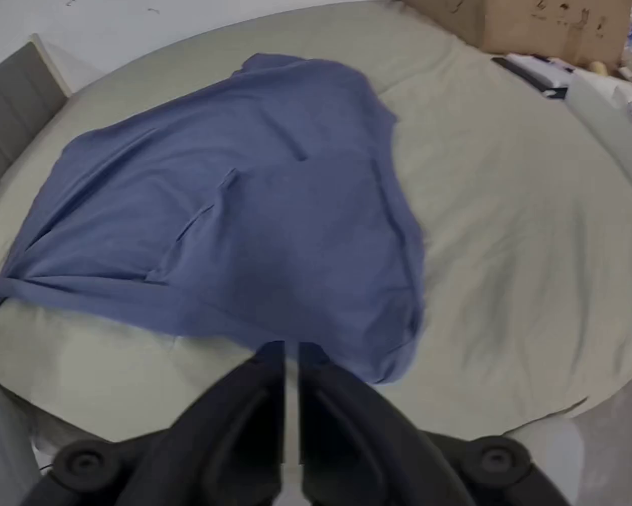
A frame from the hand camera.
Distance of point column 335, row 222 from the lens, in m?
0.257
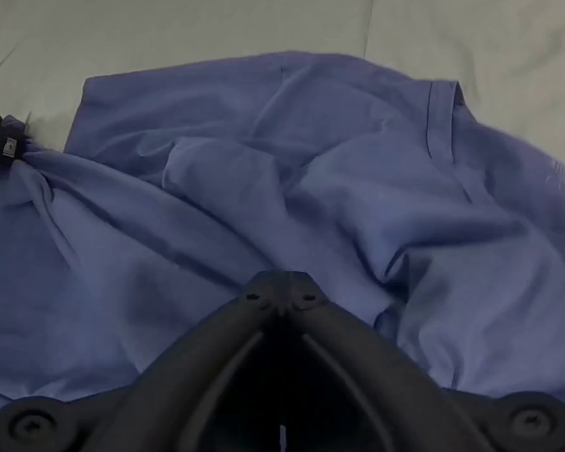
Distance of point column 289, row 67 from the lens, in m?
0.266
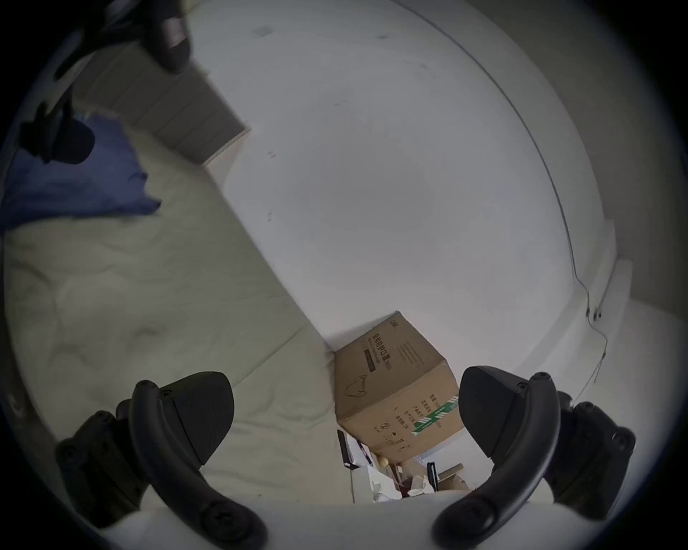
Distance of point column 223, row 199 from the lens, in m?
0.829
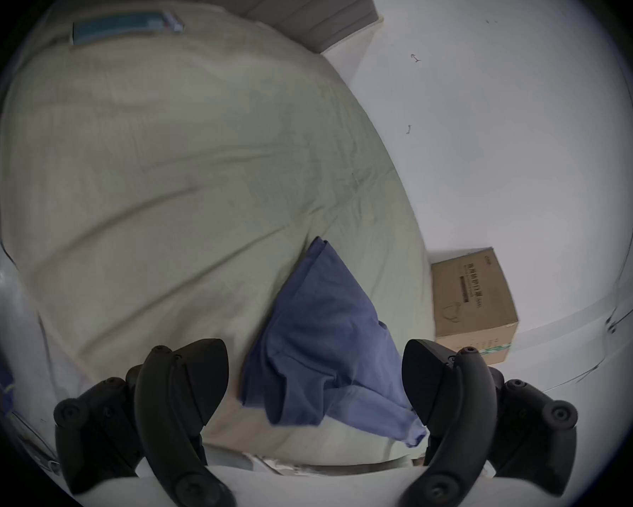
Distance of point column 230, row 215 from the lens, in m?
0.140
